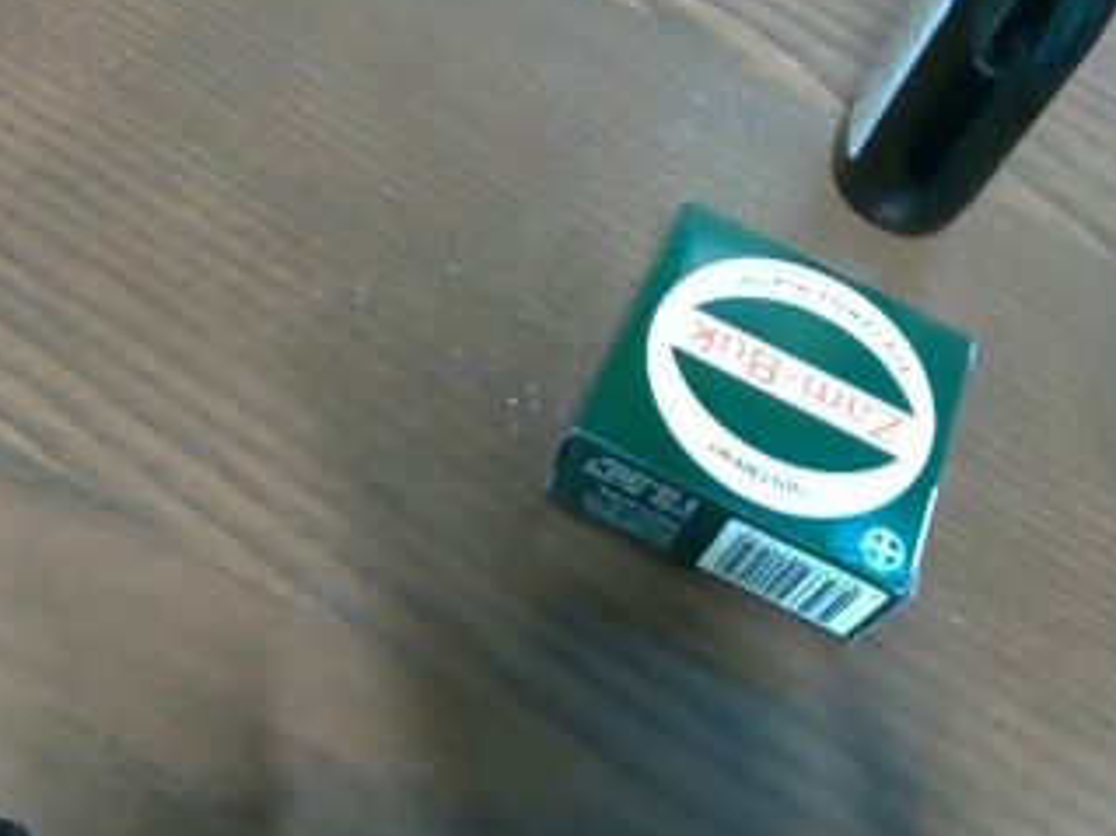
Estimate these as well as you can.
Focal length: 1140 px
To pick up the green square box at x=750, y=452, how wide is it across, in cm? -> about 6.3 cm
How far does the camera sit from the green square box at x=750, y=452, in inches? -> about 7.8 in
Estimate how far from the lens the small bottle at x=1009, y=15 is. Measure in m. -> about 0.218 m
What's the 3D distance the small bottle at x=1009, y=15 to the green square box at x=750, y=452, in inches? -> about 4.0 in
